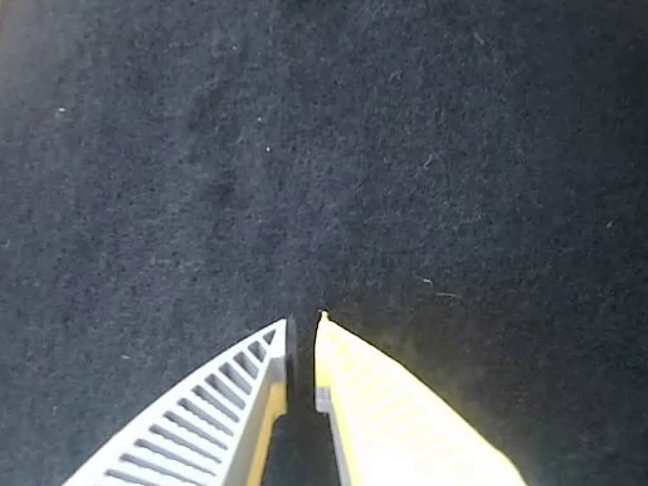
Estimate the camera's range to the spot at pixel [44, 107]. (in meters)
0.146 m
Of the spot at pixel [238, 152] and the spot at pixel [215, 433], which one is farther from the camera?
the spot at pixel [238, 152]
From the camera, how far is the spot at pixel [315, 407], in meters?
0.129 m
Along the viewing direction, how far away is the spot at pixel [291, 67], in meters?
0.145 m
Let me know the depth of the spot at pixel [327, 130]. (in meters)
0.143 m
